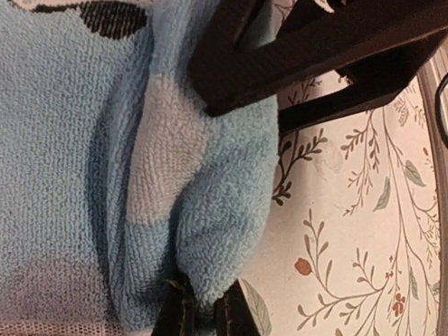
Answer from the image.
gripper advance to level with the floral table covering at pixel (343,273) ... 3.2 centimetres.
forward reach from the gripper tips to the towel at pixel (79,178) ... 2.3 centimetres.
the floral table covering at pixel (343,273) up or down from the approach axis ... Down.
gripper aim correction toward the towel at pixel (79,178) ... Left 4.5 centimetres / up 2.7 centimetres.
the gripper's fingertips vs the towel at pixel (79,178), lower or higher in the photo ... Lower.
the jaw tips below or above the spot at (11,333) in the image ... Above.
